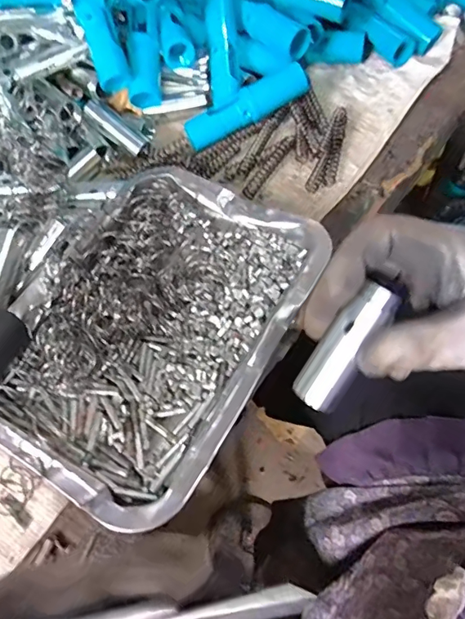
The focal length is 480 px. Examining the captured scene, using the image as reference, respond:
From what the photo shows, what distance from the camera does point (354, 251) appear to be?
0.239 meters

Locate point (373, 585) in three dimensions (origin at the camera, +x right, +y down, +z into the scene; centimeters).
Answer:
(10.2, 20.0, 35.0)

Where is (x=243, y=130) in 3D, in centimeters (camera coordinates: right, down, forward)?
(1.1, -17.7, 48.0)

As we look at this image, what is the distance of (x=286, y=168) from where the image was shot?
1.479 ft

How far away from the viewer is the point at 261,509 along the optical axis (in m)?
0.830

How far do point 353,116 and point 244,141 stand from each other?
0.109 meters

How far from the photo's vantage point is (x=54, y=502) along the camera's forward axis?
0.984 ft

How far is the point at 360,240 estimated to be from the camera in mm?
239

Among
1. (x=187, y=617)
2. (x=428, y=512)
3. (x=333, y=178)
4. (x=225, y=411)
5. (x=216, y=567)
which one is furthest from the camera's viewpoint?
(x=216, y=567)

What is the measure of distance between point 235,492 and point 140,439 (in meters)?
0.596

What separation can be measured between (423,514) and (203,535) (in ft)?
1.718

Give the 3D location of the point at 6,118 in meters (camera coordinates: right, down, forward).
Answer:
(-0.198, -0.167, 0.414)

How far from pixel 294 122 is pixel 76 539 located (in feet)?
1.334

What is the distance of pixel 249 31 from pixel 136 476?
1.428 ft

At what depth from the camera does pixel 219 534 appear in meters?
0.812

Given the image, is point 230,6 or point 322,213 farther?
point 230,6

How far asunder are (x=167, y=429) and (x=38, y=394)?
9.7 centimetres

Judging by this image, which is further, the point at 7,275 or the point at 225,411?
the point at 7,275

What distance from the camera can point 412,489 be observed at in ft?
1.401

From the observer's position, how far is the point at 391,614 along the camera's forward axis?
323 millimetres

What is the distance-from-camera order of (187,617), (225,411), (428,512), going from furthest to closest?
(428,512), (225,411), (187,617)

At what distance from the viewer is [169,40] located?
0.451 meters

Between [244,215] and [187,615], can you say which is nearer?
[187,615]
